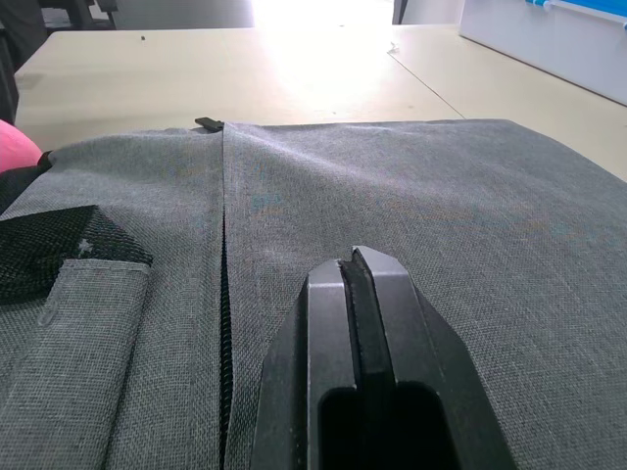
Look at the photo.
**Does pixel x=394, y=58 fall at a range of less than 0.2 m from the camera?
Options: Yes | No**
No

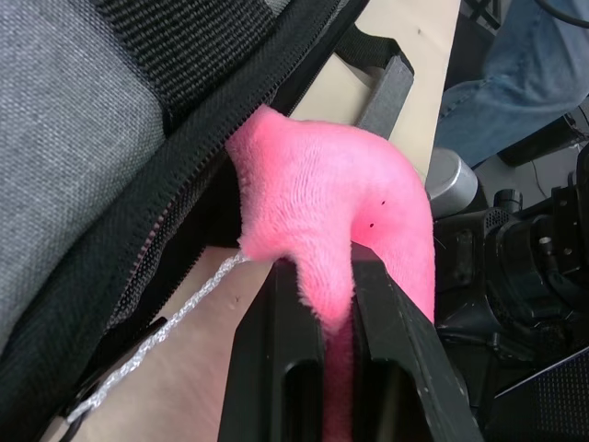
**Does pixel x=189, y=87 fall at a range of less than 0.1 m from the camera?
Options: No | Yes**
Yes

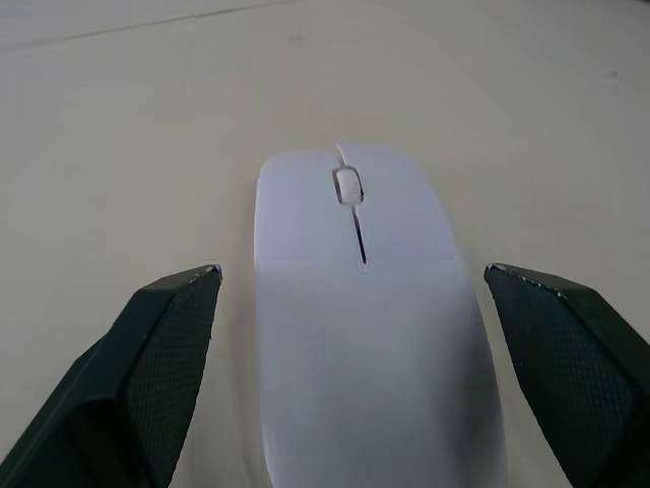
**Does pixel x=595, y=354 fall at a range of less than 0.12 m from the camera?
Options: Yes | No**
Yes

